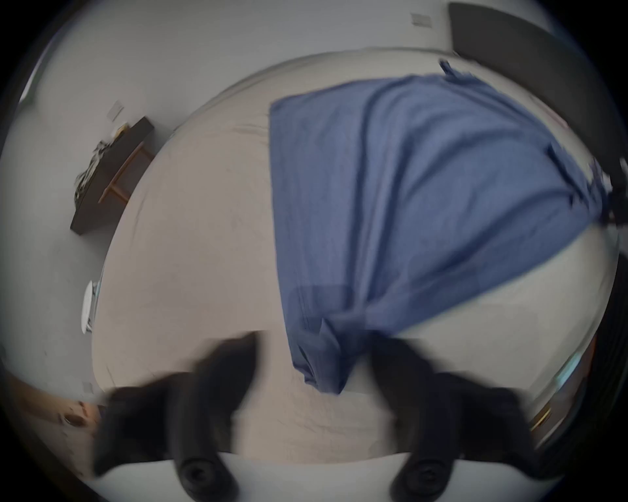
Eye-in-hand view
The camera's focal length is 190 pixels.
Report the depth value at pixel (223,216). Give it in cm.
Somewhere near 21.3 cm.

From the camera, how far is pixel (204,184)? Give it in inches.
That's 10.5 in.

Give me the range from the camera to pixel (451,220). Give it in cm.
Somewhere near 12.4 cm.

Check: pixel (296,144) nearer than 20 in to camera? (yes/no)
Yes.

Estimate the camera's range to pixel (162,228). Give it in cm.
Looks like 25.7 cm.

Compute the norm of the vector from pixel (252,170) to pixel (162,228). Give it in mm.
Best guess: 198 mm.

